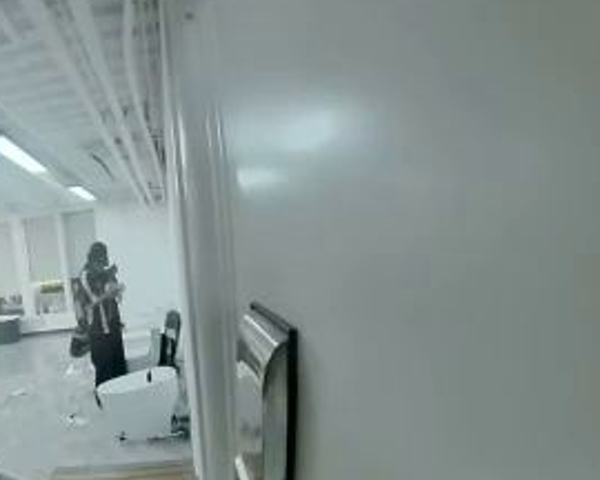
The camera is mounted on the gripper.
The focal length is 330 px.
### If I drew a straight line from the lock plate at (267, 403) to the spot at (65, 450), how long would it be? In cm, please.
approximately 285.7 cm

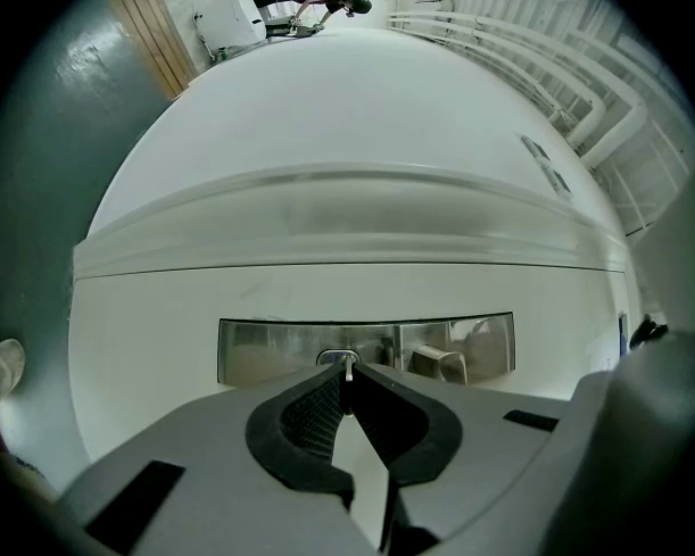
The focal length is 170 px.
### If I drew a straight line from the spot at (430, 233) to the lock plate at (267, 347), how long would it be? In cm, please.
approximately 19.9 cm

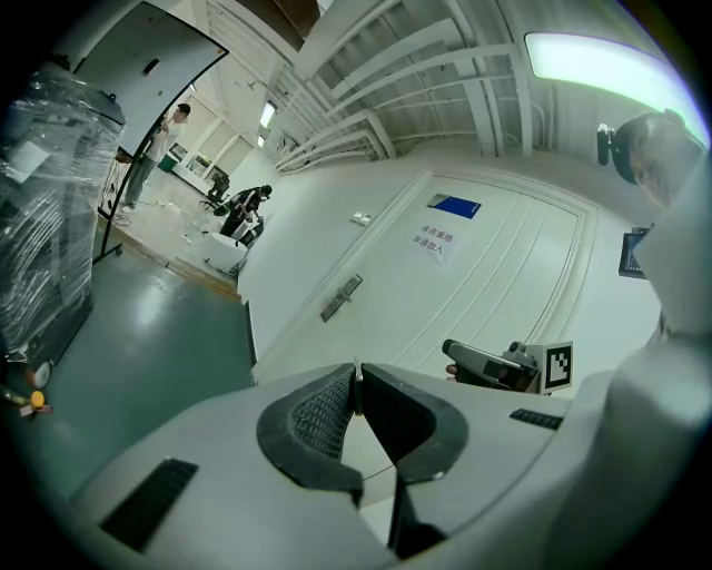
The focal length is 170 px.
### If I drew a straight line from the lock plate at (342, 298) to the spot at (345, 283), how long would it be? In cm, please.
approximately 10.3 cm

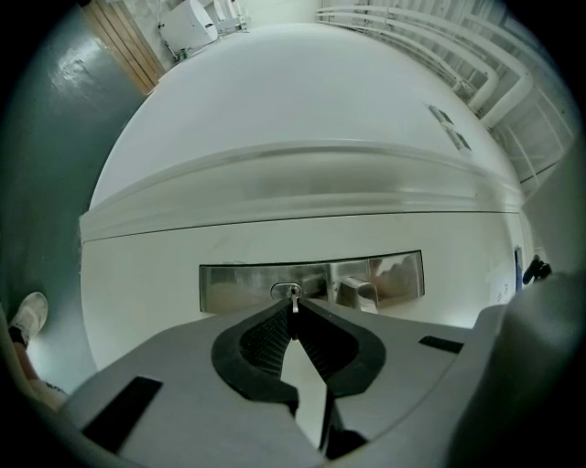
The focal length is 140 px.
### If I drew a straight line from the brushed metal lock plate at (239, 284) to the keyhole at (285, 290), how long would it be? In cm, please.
approximately 5.9 cm

